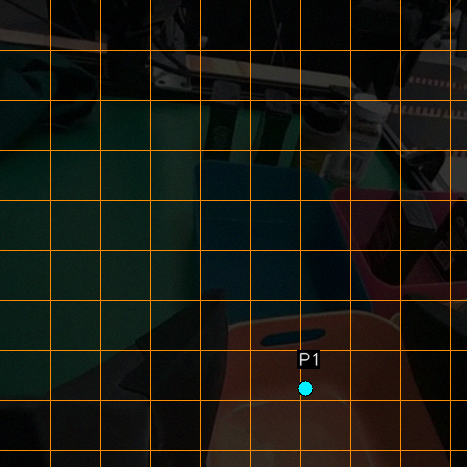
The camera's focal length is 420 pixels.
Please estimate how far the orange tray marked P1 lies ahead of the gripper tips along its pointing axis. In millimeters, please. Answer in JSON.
{"answer_mm": 165}
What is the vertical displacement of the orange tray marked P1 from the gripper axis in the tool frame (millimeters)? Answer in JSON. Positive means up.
{"up_mm": -167}
